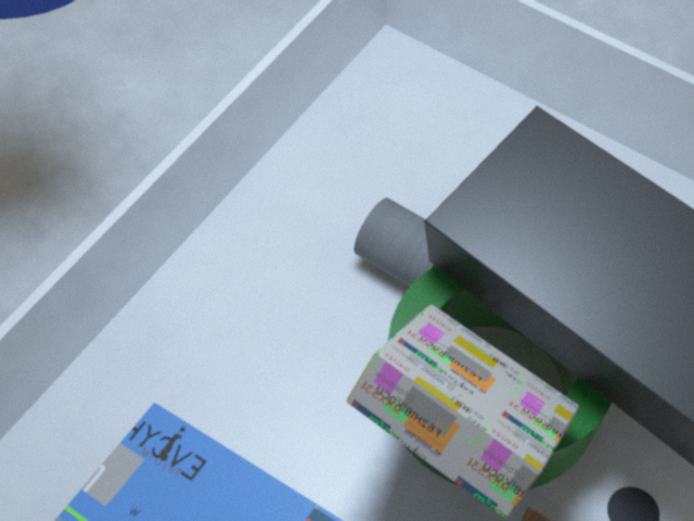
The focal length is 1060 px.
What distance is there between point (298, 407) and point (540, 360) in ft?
0.438

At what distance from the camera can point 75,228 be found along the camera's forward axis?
2.047ft

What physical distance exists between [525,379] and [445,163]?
19.8cm

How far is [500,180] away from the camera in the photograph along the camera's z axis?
517 millimetres

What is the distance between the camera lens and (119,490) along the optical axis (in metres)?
0.464

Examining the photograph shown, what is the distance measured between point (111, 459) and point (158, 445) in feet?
0.074

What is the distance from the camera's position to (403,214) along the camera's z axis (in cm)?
58.5

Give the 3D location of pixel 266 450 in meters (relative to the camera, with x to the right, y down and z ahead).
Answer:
(-0.042, 0.099, 0.550)

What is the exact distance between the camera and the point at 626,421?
561 mm

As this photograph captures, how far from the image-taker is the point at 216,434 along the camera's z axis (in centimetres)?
55.4

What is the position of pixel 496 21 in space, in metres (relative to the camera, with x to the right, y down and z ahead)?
(0.090, -0.144, 0.644)

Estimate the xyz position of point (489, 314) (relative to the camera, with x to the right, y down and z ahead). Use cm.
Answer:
(7.7, 2.9, 57.7)

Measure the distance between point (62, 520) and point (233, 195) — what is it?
0.238 m

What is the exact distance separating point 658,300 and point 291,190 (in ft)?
0.788

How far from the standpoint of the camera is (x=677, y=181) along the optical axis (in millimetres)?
643

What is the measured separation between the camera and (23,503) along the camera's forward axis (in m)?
0.533

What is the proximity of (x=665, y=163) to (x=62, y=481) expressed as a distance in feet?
1.293

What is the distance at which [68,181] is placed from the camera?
64.2 centimetres
